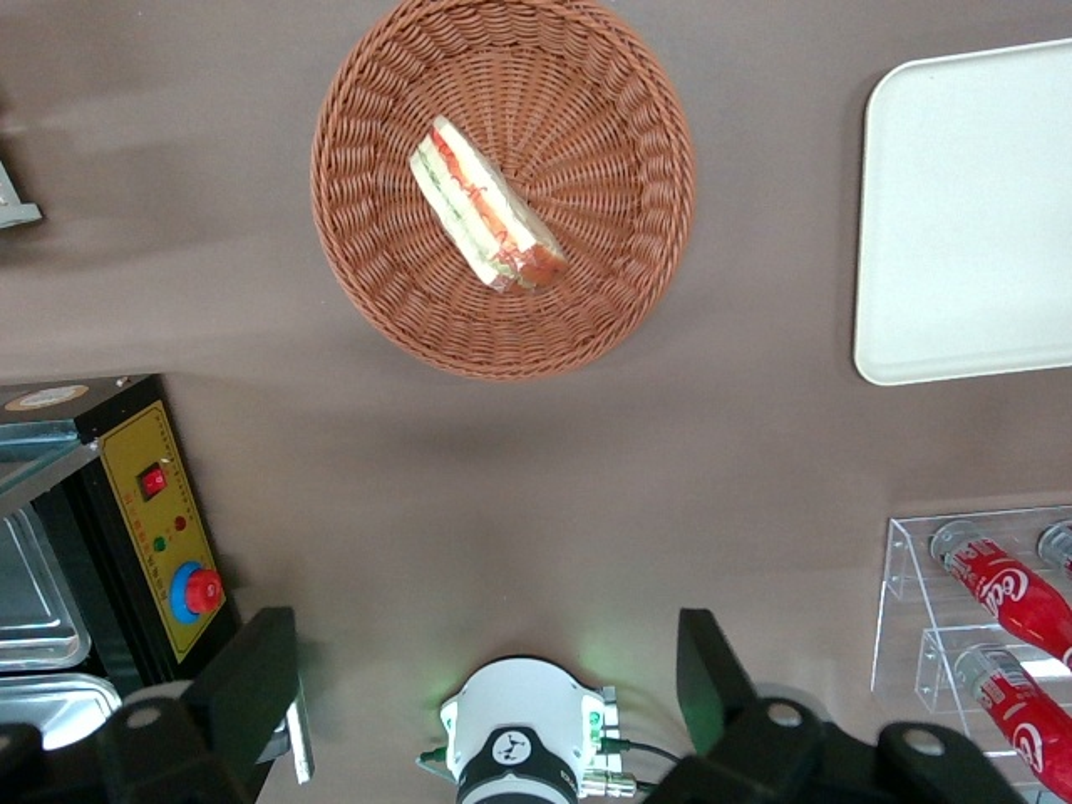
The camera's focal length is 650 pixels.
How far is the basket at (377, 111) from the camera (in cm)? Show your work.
True size: about 29.1 cm
Edge pixels: (312, 190), (694, 190)
Size in the image = 694 - 312 = 382 px
Depth = focal length * true size / size in the image = 650 * 29.1 / 382 = 49.5 cm
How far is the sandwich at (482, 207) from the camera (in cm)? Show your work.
True size: about 5.4 cm
Edge pixels: (450, 235), (508, 185)
Size in the image = sqrt((508 - 450)^2 + (235 - 185)^2) = 77 px
Depth = focal length * true size / size in the image = 650 * 5.4 / 77 = 45.6 cm
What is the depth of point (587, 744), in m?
0.681
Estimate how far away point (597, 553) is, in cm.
67.8
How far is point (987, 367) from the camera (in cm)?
58.9
